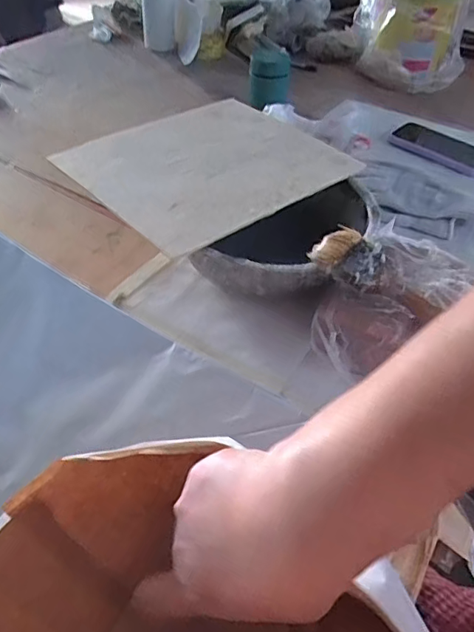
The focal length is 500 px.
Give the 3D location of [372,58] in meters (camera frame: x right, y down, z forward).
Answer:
(0.269, -0.511, 0.988)

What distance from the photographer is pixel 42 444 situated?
0.325 m

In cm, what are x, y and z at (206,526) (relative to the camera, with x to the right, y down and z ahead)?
(-1.4, 9.5, 22.6)

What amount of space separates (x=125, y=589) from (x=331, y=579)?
138 mm

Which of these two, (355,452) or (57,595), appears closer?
(355,452)

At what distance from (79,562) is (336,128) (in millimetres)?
652

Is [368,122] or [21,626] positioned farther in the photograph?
[368,122]

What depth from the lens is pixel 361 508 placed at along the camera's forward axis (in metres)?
0.193

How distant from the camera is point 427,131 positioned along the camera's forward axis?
0.833m

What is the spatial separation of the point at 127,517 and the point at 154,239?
24.9cm

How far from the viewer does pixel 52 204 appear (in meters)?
0.639

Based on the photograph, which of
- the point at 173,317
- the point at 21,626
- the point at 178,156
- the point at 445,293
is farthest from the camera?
the point at 178,156

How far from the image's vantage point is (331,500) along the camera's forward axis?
19.4 centimetres

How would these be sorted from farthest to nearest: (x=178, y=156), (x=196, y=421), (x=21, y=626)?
(x=178, y=156) > (x=196, y=421) > (x=21, y=626)

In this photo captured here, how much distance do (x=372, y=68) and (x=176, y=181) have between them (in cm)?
66.6

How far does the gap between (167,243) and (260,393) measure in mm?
165

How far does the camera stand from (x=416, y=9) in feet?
2.946

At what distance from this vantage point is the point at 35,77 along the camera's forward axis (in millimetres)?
946

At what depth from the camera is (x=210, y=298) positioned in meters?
0.516

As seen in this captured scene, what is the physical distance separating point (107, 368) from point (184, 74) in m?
0.815

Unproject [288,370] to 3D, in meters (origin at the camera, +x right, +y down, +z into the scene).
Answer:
(0.048, 0.051, 0.468)

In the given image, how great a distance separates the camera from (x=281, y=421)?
1.221ft
